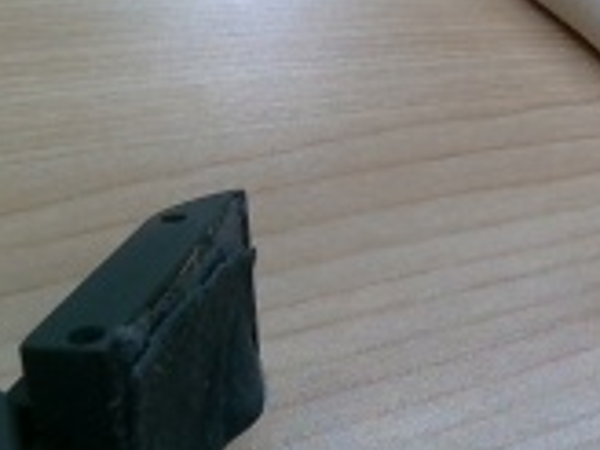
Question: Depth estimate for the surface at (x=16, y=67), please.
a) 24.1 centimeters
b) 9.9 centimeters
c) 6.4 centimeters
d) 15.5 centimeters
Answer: d

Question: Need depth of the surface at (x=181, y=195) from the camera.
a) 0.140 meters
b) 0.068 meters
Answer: a

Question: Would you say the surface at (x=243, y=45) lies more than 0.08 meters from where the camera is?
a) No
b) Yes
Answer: b

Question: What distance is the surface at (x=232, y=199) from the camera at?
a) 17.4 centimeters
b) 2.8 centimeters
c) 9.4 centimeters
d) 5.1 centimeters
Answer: c

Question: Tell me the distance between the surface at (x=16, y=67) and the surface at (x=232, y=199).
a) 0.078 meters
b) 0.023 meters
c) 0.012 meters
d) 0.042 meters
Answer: a

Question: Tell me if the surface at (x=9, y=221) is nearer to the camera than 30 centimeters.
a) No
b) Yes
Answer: b

